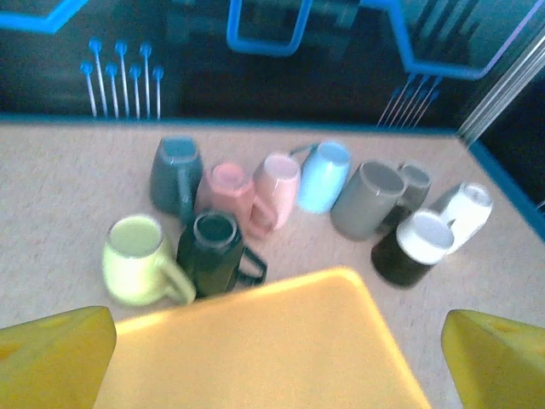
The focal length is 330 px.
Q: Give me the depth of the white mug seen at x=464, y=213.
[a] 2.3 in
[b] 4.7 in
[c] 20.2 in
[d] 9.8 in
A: [c] 20.2 in
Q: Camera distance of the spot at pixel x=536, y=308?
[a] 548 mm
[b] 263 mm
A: [a] 548 mm
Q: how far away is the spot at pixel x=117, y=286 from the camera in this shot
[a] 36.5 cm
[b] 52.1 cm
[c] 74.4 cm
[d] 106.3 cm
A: [a] 36.5 cm
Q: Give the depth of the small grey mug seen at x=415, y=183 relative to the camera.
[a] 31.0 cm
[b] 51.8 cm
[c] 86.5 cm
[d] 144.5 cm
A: [b] 51.8 cm
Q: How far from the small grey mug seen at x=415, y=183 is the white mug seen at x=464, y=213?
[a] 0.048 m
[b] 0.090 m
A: [b] 0.090 m
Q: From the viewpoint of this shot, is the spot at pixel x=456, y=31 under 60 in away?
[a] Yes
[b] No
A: [a] Yes
